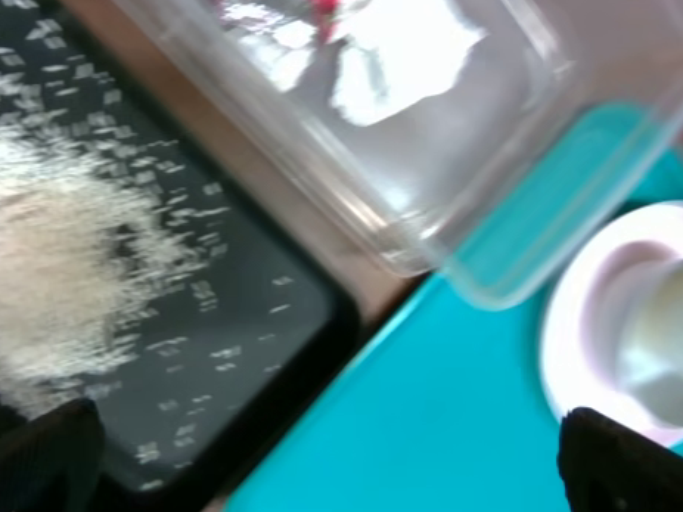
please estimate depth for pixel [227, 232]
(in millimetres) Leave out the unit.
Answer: 276
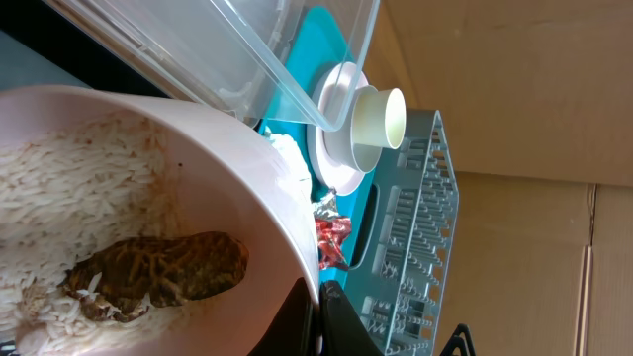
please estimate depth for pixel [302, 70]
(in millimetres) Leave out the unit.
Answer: 377
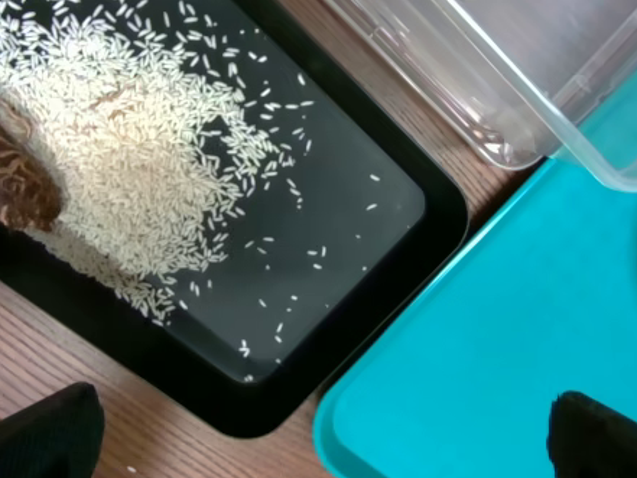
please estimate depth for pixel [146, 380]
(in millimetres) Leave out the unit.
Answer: 270
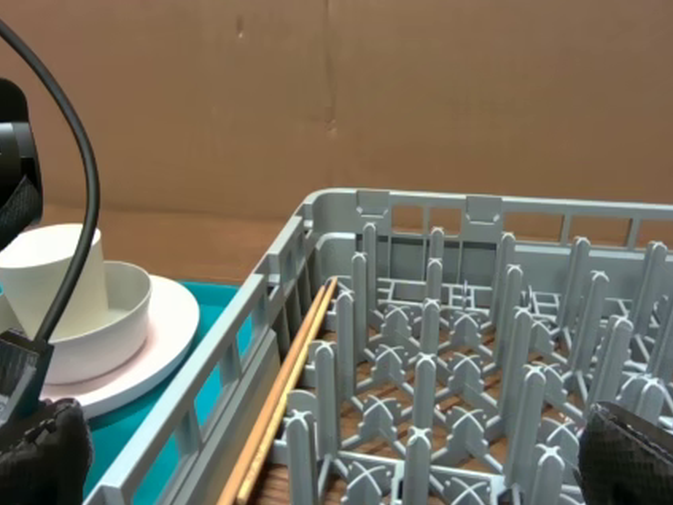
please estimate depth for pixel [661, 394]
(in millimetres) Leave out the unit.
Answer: 319
